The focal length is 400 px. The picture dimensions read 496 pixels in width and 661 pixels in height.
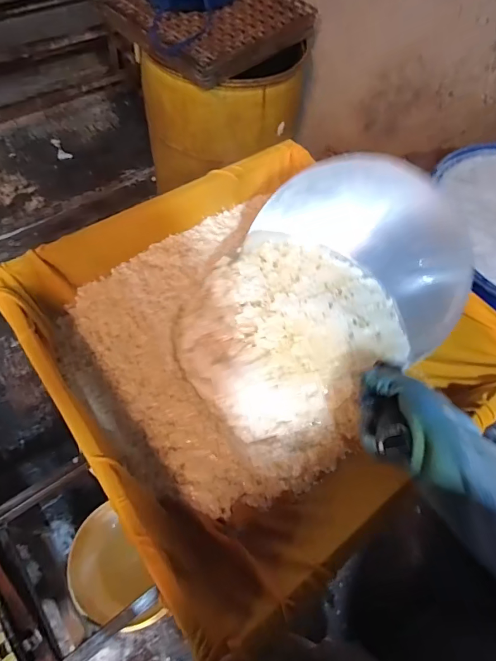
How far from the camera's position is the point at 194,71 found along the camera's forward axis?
3.766ft

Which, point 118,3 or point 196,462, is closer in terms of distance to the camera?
point 196,462

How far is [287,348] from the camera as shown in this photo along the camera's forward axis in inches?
22.12

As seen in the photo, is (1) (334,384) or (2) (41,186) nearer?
(1) (334,384)

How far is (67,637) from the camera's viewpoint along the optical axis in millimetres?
1206

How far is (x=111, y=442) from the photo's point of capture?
52.2 cm

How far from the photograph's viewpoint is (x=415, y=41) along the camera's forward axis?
1.219m

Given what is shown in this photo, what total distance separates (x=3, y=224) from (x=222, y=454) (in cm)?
198.2

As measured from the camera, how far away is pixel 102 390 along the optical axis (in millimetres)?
554

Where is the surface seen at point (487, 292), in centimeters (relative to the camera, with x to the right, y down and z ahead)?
(51.1, -8.1, 85.1)

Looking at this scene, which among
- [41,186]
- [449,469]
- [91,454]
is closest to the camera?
[449,469]

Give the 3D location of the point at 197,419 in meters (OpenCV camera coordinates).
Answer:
(-0.067, 0.118, 0.544)

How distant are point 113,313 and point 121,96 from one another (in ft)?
7.490

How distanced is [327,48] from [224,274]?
126.7cm

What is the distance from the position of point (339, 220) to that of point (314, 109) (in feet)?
3.976

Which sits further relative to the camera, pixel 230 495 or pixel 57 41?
pixel 57 41

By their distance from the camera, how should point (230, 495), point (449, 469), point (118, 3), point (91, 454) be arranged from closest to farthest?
point (449, 469)
point (91, 454)
point (230, 495)
point (118, 3)

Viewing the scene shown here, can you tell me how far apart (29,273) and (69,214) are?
5.868 feet

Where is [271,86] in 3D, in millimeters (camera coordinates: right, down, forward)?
(73, -767, 1248)

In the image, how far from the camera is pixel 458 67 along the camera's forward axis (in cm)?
115.9

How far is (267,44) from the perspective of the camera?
1.214 metres

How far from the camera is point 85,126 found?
2.325 metres

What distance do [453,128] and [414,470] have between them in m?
1.308
